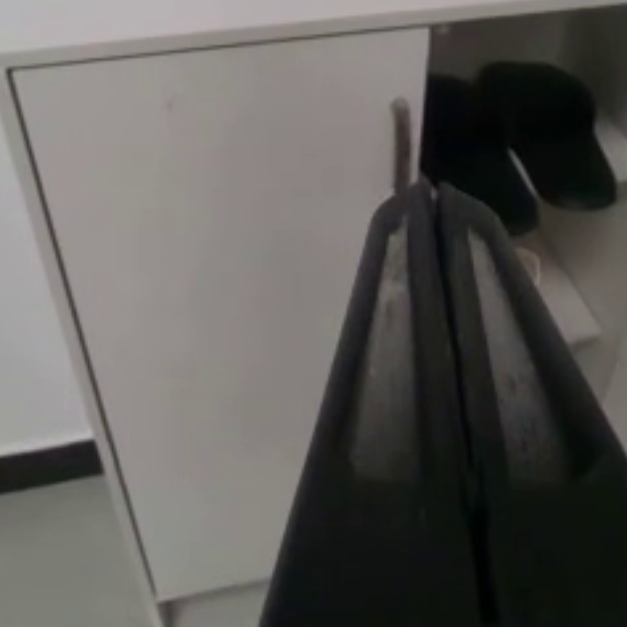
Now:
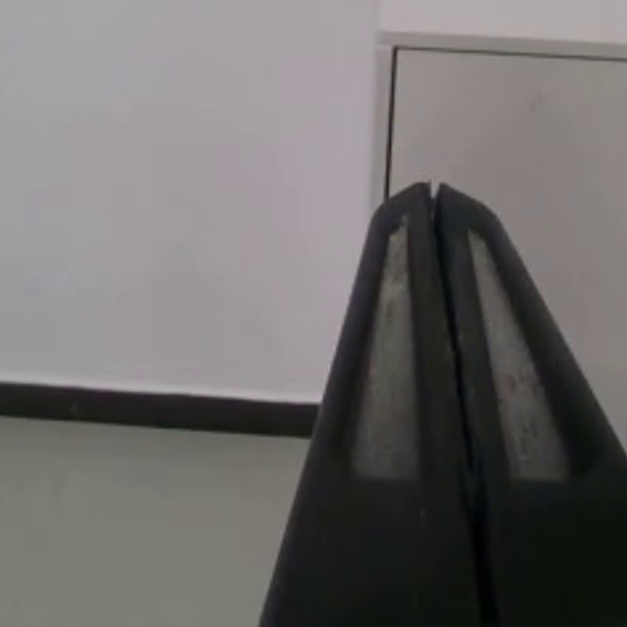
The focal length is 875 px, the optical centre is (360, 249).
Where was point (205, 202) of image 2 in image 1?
out of view
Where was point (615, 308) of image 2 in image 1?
[314, 285]
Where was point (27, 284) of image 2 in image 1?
out of view
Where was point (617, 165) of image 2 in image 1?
[270, 147]
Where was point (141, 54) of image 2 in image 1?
out of view
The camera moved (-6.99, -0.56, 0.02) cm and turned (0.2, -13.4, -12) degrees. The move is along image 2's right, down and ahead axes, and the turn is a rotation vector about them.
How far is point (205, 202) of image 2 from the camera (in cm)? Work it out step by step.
Match in image 1: out of view, so can't triangulate
Depth by eye ≈ 87.8 cm
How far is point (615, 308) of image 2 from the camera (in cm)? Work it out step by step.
Match in image 1: (314, 285)
Lens distortion: small
Without the rotation = (314, 285) rotated by (-0.2, 13.4, 12) degrees = (512, 300)
Parallax in x = 512 - 615 = -103 px
Pixels from centre = 512 - 360 = 152 px
Depth = (focal length * move right - pixels from centre * move ahead) / parallax = (875 * (-6.99) - 152 * 0.02) / (-103) = (-6116.25 - 3.04) / (-103) = -6119.29 / (-103) = 59.4 cm
